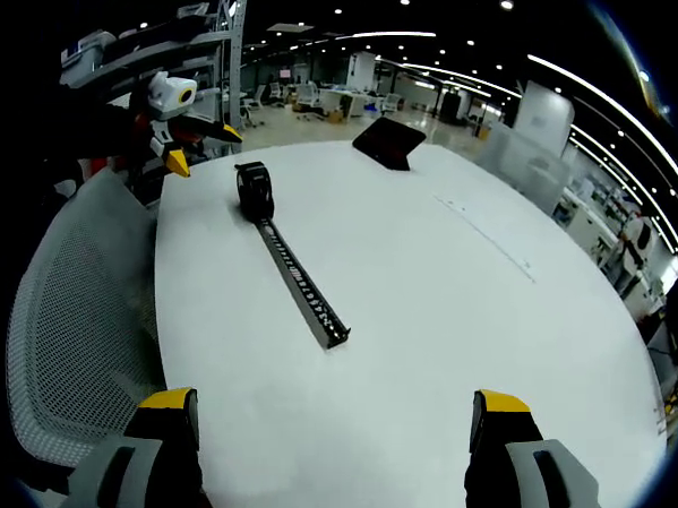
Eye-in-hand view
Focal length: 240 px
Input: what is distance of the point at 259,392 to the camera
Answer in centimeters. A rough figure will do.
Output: 18 centimeters.
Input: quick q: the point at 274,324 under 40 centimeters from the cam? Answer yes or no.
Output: Yes.
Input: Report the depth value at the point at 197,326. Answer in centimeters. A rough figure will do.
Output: Close to 22 centimeters.
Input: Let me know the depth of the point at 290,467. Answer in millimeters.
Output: The camera is 136 millimeters from the point at 290,467.
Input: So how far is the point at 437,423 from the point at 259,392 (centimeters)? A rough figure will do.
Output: Looks like 17 centimeters.
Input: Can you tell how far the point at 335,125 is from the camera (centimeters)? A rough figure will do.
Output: Estimated at 382 centimeters.
